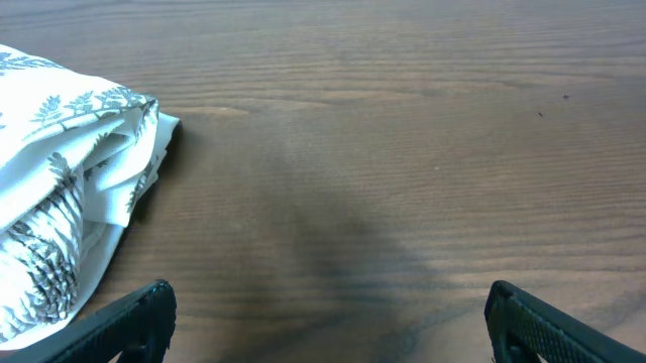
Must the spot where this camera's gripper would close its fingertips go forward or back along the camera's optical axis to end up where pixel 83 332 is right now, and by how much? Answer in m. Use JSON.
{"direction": "back", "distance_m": 0.032}

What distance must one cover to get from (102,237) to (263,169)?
114mm

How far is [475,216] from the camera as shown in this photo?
227 millimetres

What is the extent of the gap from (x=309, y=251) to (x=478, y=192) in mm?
131

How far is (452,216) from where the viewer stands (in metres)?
0.23

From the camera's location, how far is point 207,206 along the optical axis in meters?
0.24

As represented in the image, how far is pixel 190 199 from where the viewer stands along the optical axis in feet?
0.79

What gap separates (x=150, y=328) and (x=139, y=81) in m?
0.32

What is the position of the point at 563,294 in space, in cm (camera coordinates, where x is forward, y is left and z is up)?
(19.4, -14.3, -6.8)

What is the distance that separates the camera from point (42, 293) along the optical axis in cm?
14.7

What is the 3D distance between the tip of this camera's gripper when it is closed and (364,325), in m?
0.11

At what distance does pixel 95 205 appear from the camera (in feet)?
0.62

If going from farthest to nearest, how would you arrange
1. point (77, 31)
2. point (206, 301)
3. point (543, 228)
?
point (77, 31) > point (543, 228) > point (206, 301)

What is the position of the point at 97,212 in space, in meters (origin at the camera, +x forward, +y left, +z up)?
(0.191, 0.134, -0.018)

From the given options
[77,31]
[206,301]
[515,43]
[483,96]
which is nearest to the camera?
[206,301]

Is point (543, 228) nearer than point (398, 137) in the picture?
Yes

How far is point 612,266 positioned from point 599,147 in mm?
106

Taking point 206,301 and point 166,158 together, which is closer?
point 206,301

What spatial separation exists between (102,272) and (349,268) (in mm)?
154

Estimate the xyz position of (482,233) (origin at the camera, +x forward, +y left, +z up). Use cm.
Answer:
(22.0, -10.6, -3.4)

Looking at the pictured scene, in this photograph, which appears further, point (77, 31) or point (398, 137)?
point (77, 31)

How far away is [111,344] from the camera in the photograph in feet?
0.23

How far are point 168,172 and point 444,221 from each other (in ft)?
0.69

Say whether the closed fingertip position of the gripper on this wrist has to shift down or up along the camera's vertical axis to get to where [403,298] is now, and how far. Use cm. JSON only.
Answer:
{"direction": "down", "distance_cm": 3.6}

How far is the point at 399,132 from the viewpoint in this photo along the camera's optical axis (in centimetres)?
27.6

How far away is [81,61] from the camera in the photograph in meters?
0.35

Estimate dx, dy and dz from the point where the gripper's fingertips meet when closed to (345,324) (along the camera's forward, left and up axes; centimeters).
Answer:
(9.3, -1.3, -4.8)
